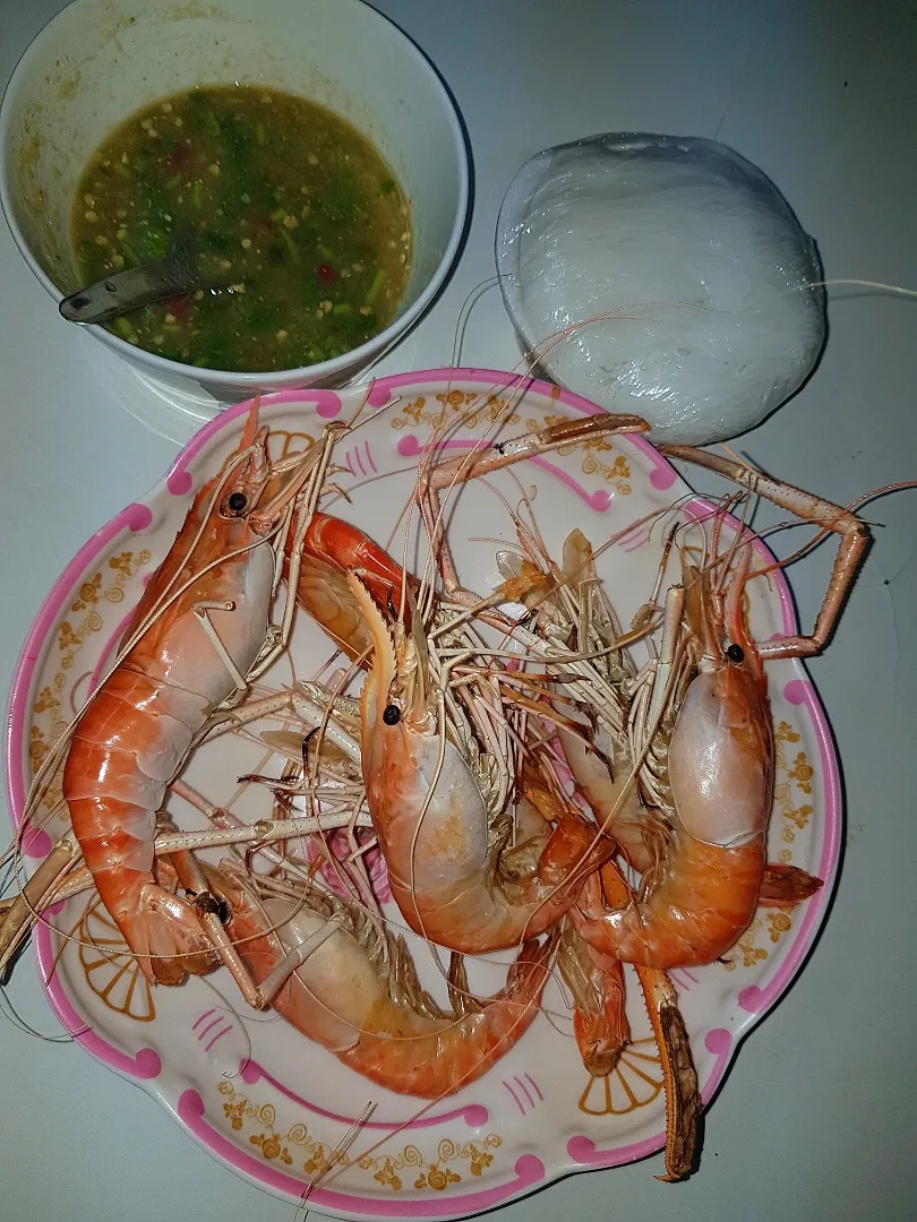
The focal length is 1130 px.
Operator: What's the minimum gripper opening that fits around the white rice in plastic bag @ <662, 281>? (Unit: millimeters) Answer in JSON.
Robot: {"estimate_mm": 92}
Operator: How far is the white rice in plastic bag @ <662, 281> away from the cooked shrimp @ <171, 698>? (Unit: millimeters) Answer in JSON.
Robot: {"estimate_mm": 202}
